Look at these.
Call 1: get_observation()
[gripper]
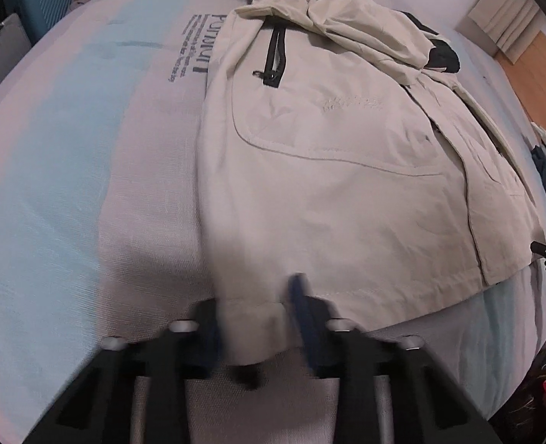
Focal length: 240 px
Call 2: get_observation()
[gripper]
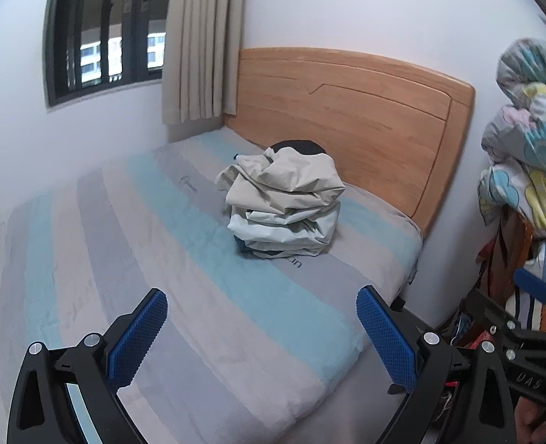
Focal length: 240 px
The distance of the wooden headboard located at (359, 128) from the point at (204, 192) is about 64.5 centimetres.
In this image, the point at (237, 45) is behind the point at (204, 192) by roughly 14.9 centimetres.
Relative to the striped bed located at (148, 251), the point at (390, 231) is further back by 10.1 centimetres.
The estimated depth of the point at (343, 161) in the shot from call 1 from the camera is 16.4 centimetres.
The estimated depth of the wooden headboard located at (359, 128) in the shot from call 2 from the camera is 80.3 centimetres.
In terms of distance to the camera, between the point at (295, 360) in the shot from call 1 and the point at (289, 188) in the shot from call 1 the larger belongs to the point at (289, 188) in the shot from call 1.
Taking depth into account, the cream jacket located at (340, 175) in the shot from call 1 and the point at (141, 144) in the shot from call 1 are 14.6 centimetres apart.
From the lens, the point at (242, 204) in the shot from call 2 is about 53.3 centimetres away.
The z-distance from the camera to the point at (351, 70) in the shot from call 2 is 71.9 centimetres.
